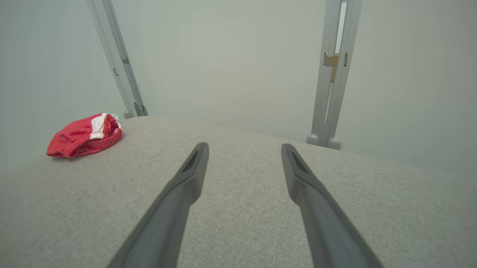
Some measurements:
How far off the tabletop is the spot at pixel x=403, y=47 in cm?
Roughly 15.9 cm

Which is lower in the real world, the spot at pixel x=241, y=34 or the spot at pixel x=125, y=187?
The spot at pixel x=125, y=187

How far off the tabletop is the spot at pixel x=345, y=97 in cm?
Roughly 2.4 cm

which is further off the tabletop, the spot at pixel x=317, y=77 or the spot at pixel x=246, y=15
The spot at pixel x=246, y=15

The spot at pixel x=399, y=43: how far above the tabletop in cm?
Roughly 16.7 cm

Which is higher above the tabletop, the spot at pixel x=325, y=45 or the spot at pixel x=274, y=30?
The spot at pixel x=274, y=30

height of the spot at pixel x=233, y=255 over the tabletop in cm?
Roughly 0.0 cm

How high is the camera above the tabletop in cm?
Roughly 17.8 cm

